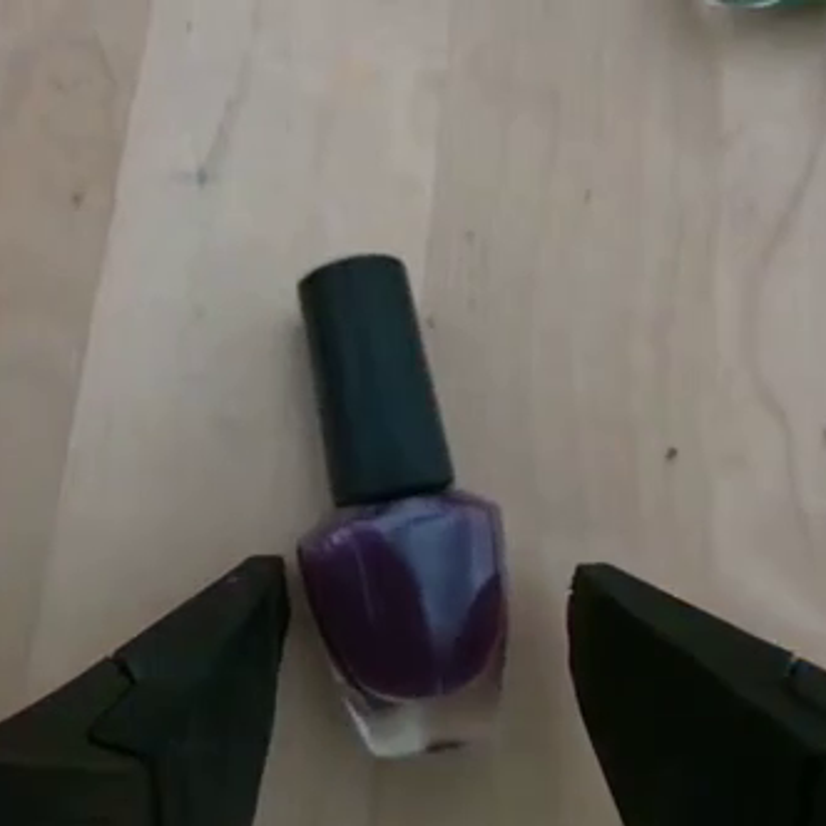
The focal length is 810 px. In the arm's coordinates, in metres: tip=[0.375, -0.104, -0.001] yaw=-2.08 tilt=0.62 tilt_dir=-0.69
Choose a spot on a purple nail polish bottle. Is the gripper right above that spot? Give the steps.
Purple nail polish bottle: pixel (401, 593)
Going straight down, the gripper lands at: (417, 589)
Gap right in the image ≈ -0.006 m
Gap up in the image ≈ -0.002 m
Image right, in the arm's axes = (cos(yaw), sin(yaw)) = (cos(-2.08), sin(-2.08)) = (-0.487, -0.873)
Image up, in the arm's axes = (-sin(yaw), cos(yaw)) = (0.873, -0.487)
Move = gap right · image right + gap up · image up = -0.006 · (-0.487, -0.873) + (-0.002) · (0.873, -0.487) = (0.001, 0.006) m
Target = tip + move = (0.375, -0.104) + (0.001, 0.006) = (0.376, -0.098) m
Distance to move = √(0.001² + 0.006²) = 0.006 m
Lined up (within 0.02 m)? 0.006 < 0.02, so yes
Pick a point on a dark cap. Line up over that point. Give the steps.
Dark cap: pixel (371, 374)
Going straight down, the gripper lands at: (417, 589)
Gap right in the image ≈ -0.009 m
Gap up in the image ≈ 0.025 m
Image right, in the arm's axes = (cos(yaw), sin(yaw)) = (cos(-2.08), sin(-2.08)) = (-0.487, -0.873)
Image up, in the arm's axes = (-sin(yaw), cos(yaw)) = (0.873, -0.487)
Move = gap right · image right + gap up · image up = -0.009 · (-0.487, -0.873) + 0.025 · (0.873, -0.487) = (0.026, -0.004) m
Target = tip + move = (0.375, -0.104) + (0.026, -0.004) = (0.401, -0.108) m
Distance to move = √(0.026² + (-0.004)²) = 0.026 m
Lined up to begin with (within 0.02 m)? 0.026 ≥ 0.02, so no
